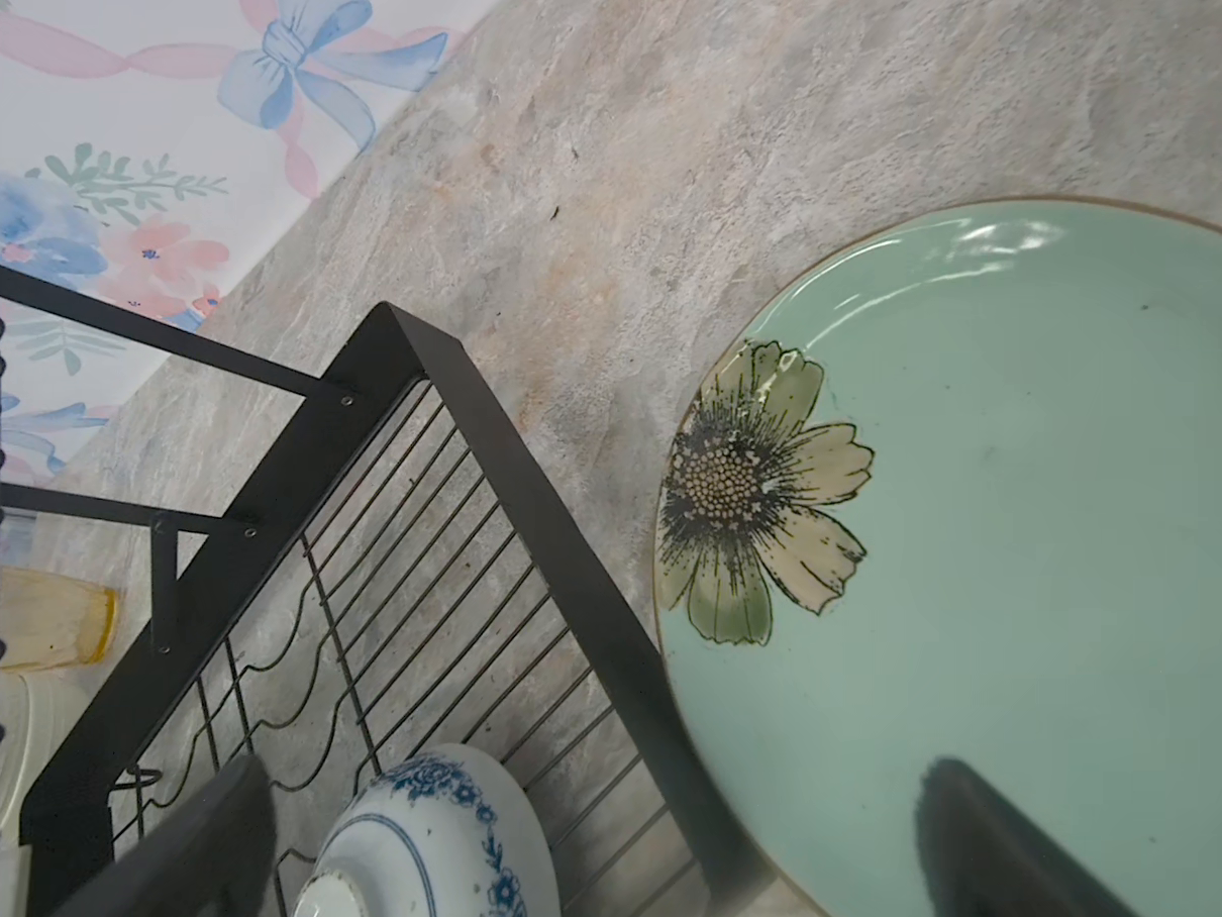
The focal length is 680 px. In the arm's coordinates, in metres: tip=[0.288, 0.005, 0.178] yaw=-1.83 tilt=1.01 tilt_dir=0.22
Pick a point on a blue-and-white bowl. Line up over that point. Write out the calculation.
Blue-and-white bowl: at (429, 902)
Spot straight below the gripper: (879, 743)
Gap right in the image: about -0.138 m
Gap up in the image: about -0.045 m
Image right, in the arm's axes = (cos(yaw), sin(yaw)) = (cos(-1.83), sin(-1.83)) = (-0.256, -0.967)
Image up, in the arm's axes = (-sin(yaw), cos(yaw)) = (0.967, -0.256)
Move = gap right * image right + gap up * image up = -0.138 * (-0.256, -0.967) + (-0.045) * (0.967, -0.256) = (-0.008, 0.145) m
New position = tip + move = (0.288, 0.005) + (-0.008, 0.145) = (0.280, 0.150) m
Length of the move = sqrt((-0.008)^2 + 0.145^2) = 0.145 m
Lined up before the move (within 0.02 m)? 0.145 >= 0.02, so no
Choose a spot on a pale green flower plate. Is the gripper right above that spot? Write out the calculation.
Pale green flower plate: at (1089, 519)
Spot straight below the gripper: (879, 743)
Gap right in the image: about 0.066 m
Gap up in the image: about 0.055 m
Image right, in the arm's axes = (cos(yaw), sin(yaw)) = (cos(-1.83), sin(-1.83)) = (-0.256, -0.967)
Image up, in the arm's axes = (-sin(yaw), cos(yaw)) = (0.967, -0.256)
Move = gap right * image right + gap up * image up = 0.066 * (-0.256, -0.967) + 0.055 * (0.967, -0.256) = (0.036, -0.078) m
New position = tip + move = (0.288, 0.005) + (0.036, -0.078) = (0.324, -0.073) m
Length of the move = sqrt(0.036^2 + (-0.078)^2) = 0.086 m
Lined up (within 0.02 m)? 0.086 >= 0.02, so no
